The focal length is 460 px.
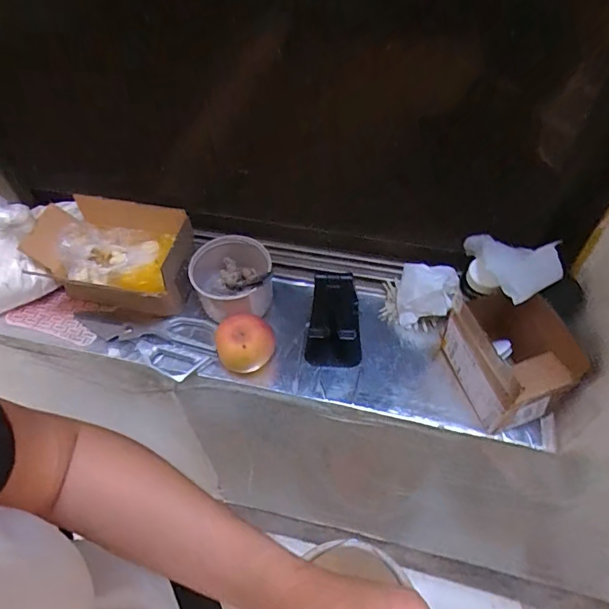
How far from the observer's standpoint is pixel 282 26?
358 millimetres

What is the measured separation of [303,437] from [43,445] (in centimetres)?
44.9

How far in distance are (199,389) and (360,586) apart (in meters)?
0.404

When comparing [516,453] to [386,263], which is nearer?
[516,453]

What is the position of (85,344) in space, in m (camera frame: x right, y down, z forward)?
(-0.302, 0.055, 0.636)

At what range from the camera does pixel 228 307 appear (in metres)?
0.669

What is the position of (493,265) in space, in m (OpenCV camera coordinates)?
(0.210, -0.044, 0.513)

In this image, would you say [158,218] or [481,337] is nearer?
[481,337]

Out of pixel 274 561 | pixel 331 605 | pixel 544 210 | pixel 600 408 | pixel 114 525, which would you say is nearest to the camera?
pixel 331 605

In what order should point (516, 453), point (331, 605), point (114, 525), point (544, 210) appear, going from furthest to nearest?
point (544, 210), point (516, 453), point (114, 525), point (331, 605)

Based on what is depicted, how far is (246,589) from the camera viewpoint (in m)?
0.282

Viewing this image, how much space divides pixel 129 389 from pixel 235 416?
0.160 meters

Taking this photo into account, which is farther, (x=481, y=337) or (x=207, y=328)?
(x=207, y=328)

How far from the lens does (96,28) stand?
0.305 metres

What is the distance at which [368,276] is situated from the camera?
67.2cm

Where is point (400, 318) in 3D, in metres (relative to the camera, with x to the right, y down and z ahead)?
(0.132, 0.019, 0.635)

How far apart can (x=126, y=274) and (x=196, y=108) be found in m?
0.262

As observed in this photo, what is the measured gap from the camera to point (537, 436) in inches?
21.44

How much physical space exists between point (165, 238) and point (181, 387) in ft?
0.670

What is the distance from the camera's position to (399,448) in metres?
0.639

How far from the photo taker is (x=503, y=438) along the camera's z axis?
0.546 metres

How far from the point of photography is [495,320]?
1.801 ft

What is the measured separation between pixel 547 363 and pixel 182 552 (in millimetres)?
409
